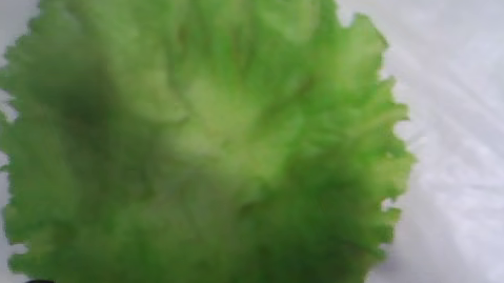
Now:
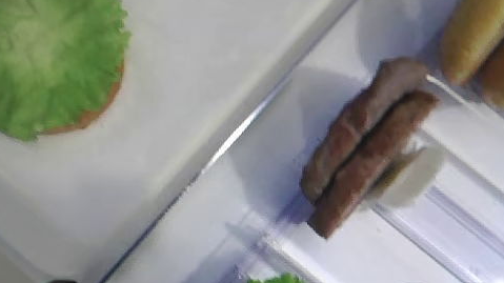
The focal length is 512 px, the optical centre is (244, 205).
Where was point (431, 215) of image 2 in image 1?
out of view
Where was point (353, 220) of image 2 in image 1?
out of view
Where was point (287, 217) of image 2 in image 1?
out of view
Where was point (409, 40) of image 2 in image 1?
out of view
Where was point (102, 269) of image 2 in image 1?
out of view
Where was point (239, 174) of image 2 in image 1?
out of view
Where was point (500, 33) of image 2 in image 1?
out of view
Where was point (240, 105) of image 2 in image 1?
out of view
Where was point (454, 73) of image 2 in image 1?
out of view
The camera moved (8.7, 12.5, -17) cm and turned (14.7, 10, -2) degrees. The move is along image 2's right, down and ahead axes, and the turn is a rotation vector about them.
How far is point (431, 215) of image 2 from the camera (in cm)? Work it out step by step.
In image 1: out of view, so can't triangulate
Depth ≈ 31.8 cm
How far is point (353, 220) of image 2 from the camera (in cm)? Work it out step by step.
In image 1: out of view, so can't triangulate
Depth ≈ 31.8 cm
